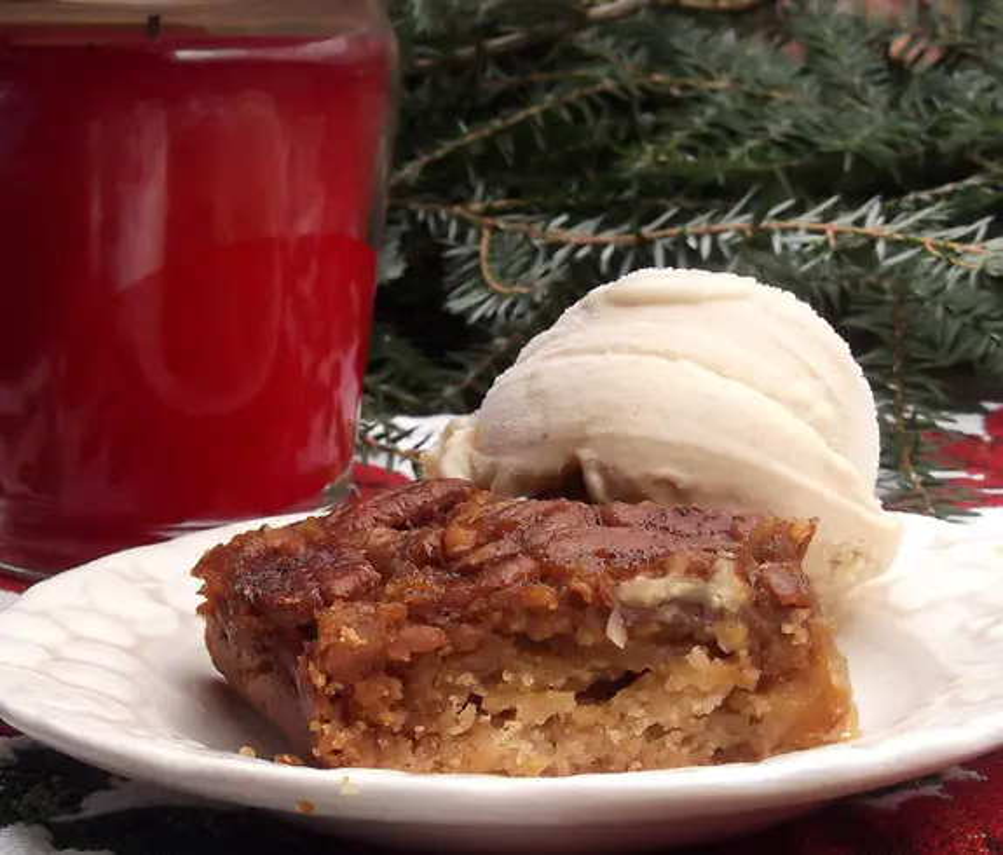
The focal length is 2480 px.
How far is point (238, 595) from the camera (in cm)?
31.0
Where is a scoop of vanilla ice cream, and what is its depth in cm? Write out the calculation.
Position in the image: (691, 412)
Opposite edges: (499, 381), (876, 444)
Size in the image = √((876 − 499)² + (444 − 381)²) = 382 px
Physical size ≈ 5.4 cm
Distance from the camera = focal length × physical size / size in the image = 2480 × 5.4 / 382 = 35.1 cm
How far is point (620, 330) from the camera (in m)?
0.358
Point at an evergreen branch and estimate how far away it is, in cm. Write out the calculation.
Position in the image: (717, 229)
Opposite edges: (414, 203), (984, 245)
Size in the image = √((984 − 414)² + (245 − 203)²) = 572 px
Physical size ≈ 10.5 cm
Distance from the camera = focal length × physical size / size in the image = 2480 × 10.5 / 572 = 45.5 cm
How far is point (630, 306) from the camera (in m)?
0.363
